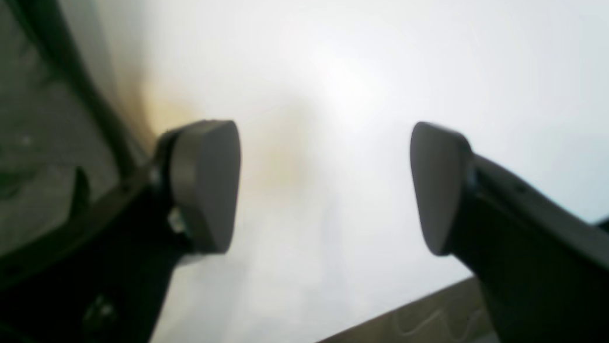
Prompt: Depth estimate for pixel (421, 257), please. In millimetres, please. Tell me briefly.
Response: The camera is separated from pixel (421, 257) by 258 millimetres.

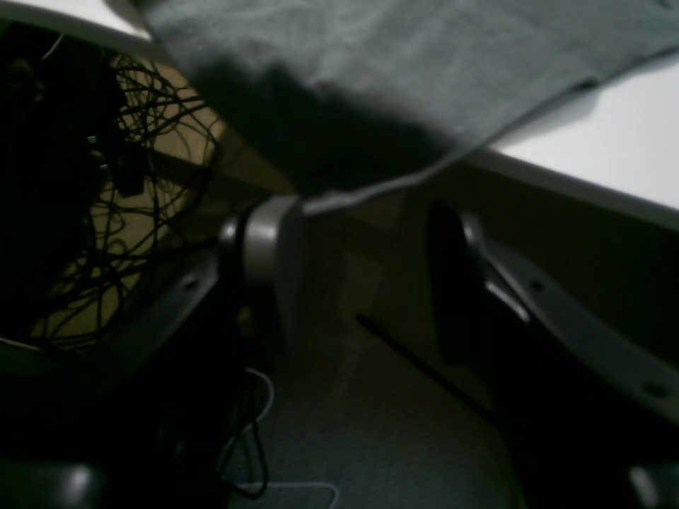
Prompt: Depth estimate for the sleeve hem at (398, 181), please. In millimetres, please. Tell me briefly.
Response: The camera is separated from the sleeve hem at (398, 181) by 119 millimetres.

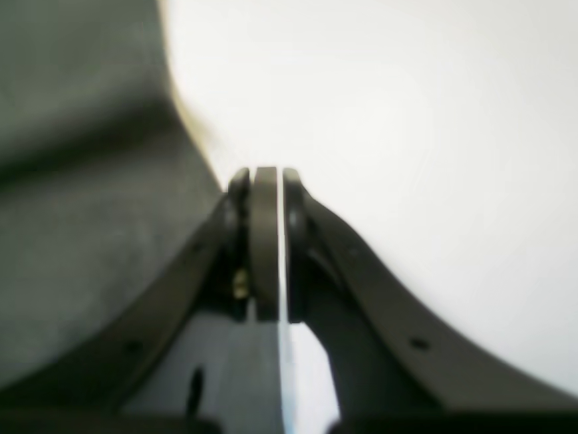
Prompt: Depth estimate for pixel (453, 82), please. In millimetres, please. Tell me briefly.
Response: The camera is separated from pixel (453, 82) by 180 millimetres.

